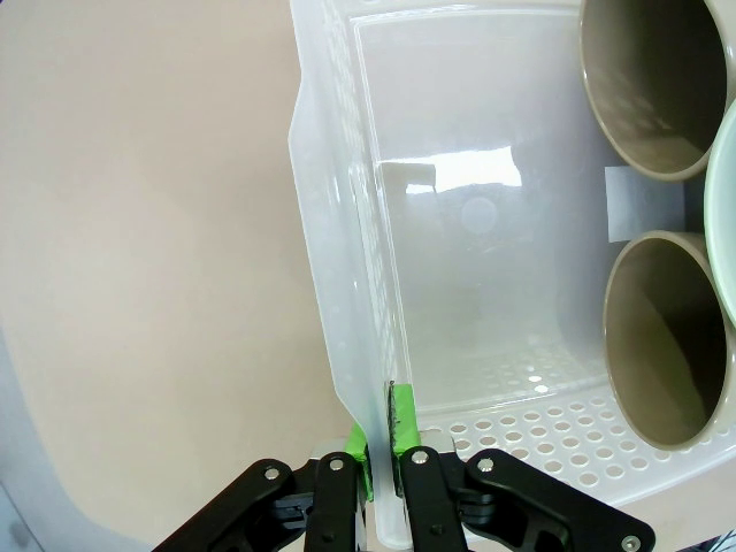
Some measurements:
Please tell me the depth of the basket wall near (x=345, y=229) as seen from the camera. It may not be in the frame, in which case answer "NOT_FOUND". 11 centimetres
